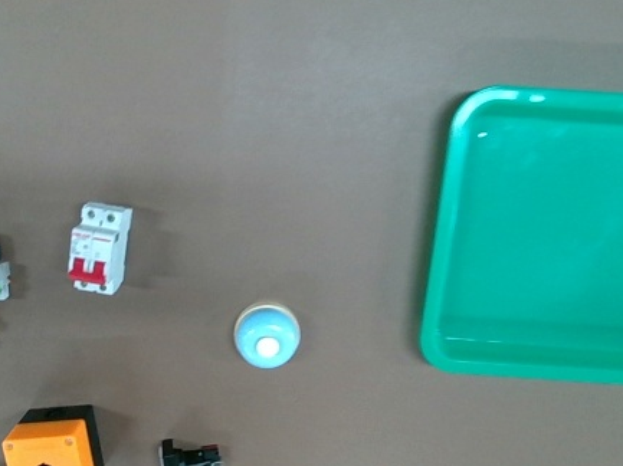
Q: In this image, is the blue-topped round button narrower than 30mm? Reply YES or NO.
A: NO
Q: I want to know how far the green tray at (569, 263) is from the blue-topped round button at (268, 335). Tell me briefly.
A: My estimate is 298mm.
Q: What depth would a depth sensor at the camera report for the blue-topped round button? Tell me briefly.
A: Close to 523mm.
